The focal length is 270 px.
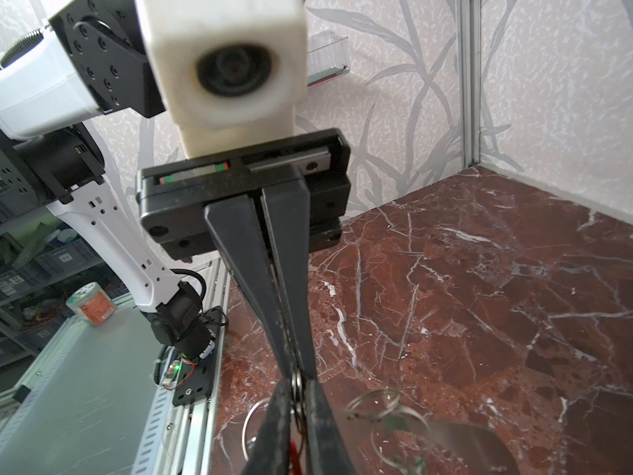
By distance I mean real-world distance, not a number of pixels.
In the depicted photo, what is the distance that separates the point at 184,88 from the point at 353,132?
701mm

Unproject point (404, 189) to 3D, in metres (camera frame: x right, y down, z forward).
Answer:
(0.254, -0.133, 0.816)

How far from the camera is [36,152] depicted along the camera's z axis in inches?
11.03

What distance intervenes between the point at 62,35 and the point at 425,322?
0.491 m

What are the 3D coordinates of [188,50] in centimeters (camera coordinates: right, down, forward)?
(-2.5, -3.4, 5.0)

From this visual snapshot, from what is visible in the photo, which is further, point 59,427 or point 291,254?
point 59,427

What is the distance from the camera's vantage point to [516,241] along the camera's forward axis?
0.501 m

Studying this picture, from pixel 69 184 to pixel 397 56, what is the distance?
0.692 meters

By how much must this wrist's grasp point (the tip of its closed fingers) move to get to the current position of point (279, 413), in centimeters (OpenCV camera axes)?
(-0.1, -0.5, -1.9)

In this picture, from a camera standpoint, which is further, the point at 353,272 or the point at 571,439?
the point at 353,272

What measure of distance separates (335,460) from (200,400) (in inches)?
18.42

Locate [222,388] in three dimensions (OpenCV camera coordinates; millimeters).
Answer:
(-161, 239, 439)

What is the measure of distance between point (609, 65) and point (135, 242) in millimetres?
766

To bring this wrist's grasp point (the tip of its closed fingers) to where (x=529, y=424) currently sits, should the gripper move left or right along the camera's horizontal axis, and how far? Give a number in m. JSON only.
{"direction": "right", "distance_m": 0.232}

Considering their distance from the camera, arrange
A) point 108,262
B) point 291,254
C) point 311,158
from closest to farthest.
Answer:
point 291,254, point 311,158, point 108,262

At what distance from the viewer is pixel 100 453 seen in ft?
1.329

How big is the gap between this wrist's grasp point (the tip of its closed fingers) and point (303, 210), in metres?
0.065

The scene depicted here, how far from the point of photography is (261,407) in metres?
0.394

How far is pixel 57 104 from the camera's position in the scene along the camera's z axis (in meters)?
0.200

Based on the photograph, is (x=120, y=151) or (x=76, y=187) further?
(x=120, y=151)

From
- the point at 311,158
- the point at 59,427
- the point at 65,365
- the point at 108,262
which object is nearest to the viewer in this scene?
the point at 311,158

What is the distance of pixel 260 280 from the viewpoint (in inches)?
4.11

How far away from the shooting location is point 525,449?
0.287 meters

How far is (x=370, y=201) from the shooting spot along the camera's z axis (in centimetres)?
81.5

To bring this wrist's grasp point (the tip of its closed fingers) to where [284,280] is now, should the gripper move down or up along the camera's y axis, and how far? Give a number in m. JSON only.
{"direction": "up", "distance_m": 0.035}

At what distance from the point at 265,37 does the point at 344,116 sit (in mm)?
685

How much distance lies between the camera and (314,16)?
1.905 ft
